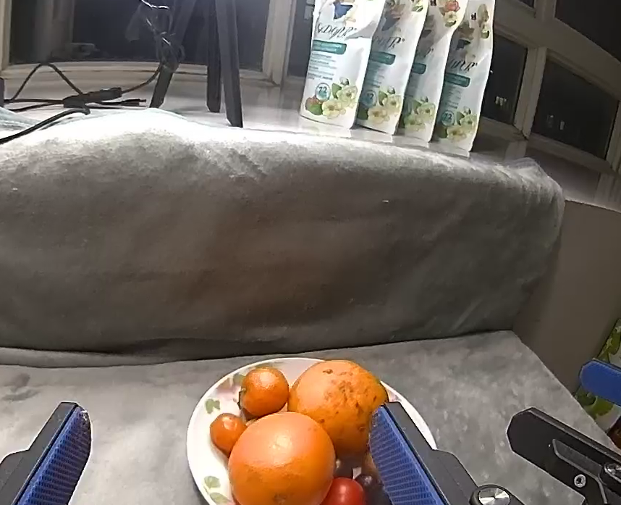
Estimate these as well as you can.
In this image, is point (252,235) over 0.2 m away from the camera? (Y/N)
Y.
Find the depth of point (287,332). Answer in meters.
About 0.410 m.
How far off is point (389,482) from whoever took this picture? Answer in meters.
About 0.100 m.
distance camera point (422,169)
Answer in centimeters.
About 39.4 cm.
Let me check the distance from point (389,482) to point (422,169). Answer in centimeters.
About 33.2 cm.
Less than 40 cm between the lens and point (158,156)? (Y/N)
Y.
